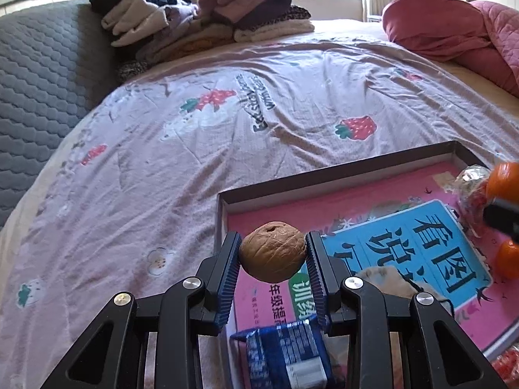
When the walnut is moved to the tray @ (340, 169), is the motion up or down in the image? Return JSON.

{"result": "up"}

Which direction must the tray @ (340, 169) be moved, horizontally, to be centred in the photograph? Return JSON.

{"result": "left"}

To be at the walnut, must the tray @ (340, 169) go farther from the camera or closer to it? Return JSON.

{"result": "closer"}

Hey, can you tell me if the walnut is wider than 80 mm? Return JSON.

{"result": false}

